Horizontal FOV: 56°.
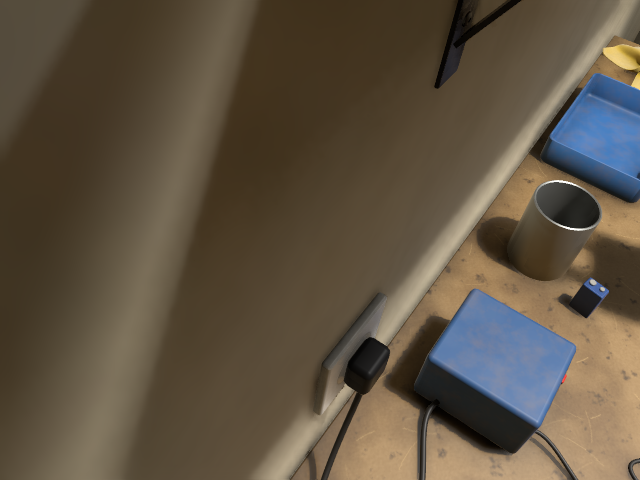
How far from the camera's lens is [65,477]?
0.661 ft

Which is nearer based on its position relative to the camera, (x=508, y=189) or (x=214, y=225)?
(x=214, y=225)

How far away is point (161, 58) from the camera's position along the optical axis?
0.139 m

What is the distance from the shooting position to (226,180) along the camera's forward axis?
19.3cm

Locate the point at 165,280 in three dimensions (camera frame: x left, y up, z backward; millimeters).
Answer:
(49, -13, -192)

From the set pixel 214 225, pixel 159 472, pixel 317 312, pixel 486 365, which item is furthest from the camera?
pixel 486 365

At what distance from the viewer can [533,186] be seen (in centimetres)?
86.4

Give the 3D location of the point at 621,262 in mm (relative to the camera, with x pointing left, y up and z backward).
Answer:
(-394, -29, -786)

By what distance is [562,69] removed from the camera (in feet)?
2.528

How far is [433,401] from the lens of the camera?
0.620 metres

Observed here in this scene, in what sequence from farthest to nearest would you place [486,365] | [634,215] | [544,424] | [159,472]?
[634,215] → [544,424] → [486,365] → [159,472]

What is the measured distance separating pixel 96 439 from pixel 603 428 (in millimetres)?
583

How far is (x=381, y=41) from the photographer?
241 millimetres

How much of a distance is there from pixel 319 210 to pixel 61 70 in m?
0.170

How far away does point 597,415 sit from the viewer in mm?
643

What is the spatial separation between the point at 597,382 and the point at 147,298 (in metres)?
0.618

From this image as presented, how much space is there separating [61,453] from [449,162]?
14.07 inches

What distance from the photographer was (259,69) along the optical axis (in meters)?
0.176

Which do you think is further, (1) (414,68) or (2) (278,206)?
(1) (414,68)

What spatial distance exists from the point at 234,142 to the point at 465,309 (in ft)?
1.589

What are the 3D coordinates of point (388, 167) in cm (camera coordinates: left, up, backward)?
(-3.8, 4.1, -33.7)

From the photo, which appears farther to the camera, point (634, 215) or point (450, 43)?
point (634, 215)

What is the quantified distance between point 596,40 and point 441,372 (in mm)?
653
